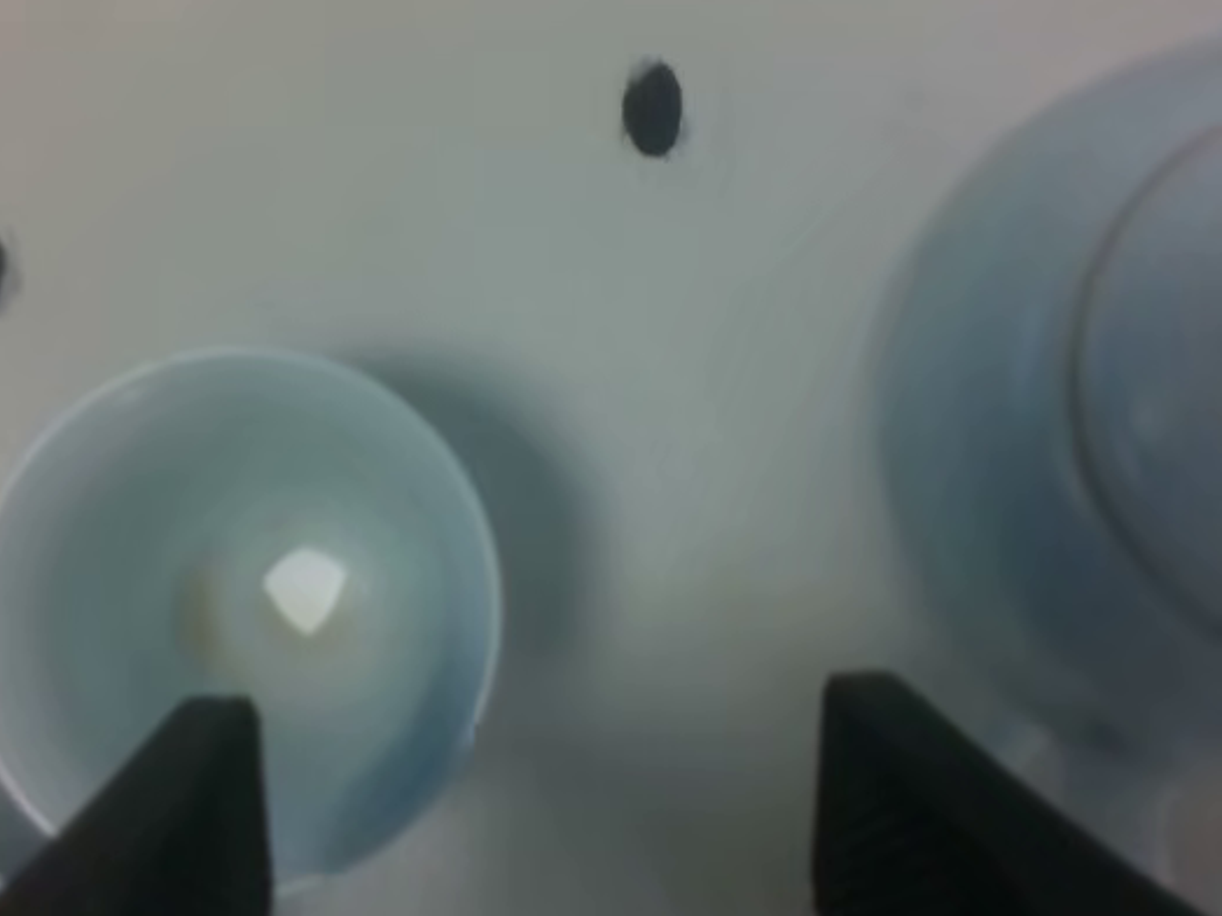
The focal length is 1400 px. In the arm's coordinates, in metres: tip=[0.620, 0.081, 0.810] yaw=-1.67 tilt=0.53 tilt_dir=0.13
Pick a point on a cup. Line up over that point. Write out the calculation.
Cup: pixel (232, 522)
Going straight down, the gripper lands at: (571, 696)
Offset right in the image ≈ -0.041 m
Offset up in the image ≈ 0.022 m
Image right, in the arm's axes = (cos(yaw), sin(yaw)) = (cos(-1.67), sin(-1.67)) = (-0.099, -0.995)
Image up, in the arm's axes = (-sin(yaw), cos(yaw)) = (0.995, -0.099)
Move = offset right · image right + offset up · image up = -0.041 · (-0.099, -0.995) + 0.022 · (0.995, -0.099) = (0.026, 0.039) m
New position = tip + move = (0.620, 0.081) + (0.026, 0.039) = (0.646, 0.120) m
Distance to move = √(0.026² + 0.039²) = 0.047 m
Lined up before the move (within 0.02 m)? 0.047 ≥ 0.02, so no
